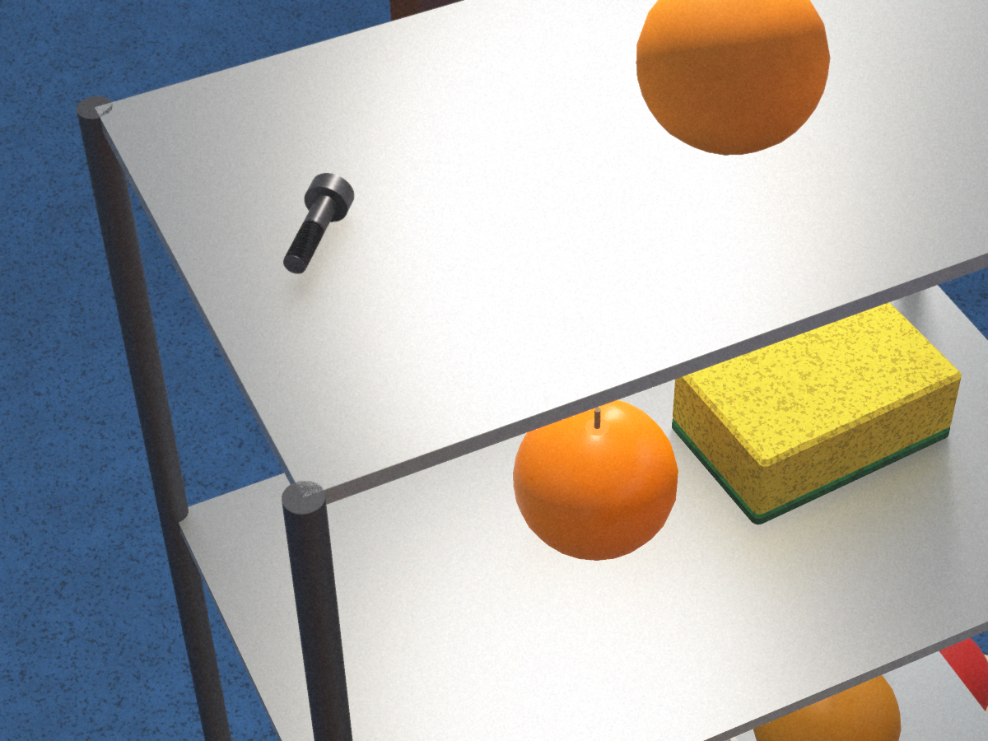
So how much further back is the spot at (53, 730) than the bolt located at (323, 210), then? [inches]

68.4 inches

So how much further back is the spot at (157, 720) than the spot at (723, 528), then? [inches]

60.6 inches

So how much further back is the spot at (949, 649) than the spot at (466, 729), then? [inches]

19.3 inches

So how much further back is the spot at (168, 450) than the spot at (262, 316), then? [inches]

7.8 inches

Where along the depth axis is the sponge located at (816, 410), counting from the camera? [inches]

34.1 inches

